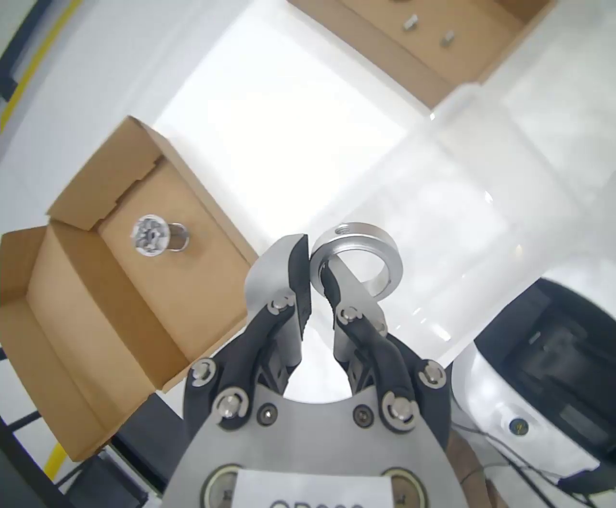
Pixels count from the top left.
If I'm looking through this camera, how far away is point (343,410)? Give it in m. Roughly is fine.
Depth: 0.06 m.
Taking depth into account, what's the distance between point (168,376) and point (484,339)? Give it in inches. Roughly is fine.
They're about 28 in apart.
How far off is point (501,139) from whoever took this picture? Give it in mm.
Depth: 253 mm.
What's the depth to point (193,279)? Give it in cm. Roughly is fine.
36 cm.
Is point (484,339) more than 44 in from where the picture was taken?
no
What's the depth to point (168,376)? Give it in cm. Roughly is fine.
Its depth is about 34 cm.
